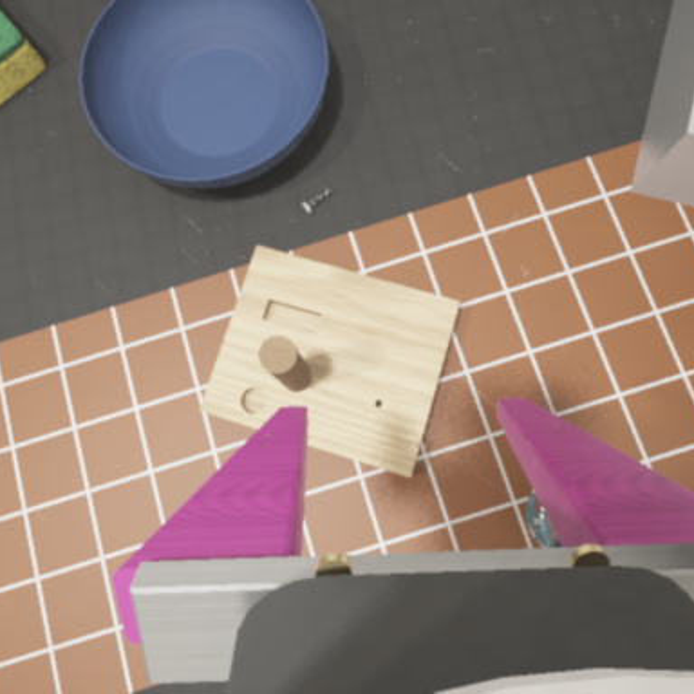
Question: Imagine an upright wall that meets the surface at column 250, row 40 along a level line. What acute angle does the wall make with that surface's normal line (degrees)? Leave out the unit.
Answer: 23

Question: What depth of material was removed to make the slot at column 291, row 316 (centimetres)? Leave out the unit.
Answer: 0.7

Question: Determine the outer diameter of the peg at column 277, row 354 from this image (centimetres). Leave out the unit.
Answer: 1.6

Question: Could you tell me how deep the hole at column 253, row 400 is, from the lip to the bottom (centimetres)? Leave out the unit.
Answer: 0.7

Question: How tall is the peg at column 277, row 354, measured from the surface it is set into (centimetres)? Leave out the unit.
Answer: 6.6

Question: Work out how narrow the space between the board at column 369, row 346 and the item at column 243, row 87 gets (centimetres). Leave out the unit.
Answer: 3.6

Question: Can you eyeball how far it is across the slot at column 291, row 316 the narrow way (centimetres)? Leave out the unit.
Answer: 1.2

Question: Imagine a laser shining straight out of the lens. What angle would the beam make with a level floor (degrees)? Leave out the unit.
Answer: 79

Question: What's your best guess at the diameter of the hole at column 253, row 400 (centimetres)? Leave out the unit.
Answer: 1.4

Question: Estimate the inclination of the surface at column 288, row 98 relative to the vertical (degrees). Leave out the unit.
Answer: 67

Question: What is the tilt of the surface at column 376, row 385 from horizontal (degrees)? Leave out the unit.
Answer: 0

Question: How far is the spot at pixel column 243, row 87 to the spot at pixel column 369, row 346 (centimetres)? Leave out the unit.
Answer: 18.3

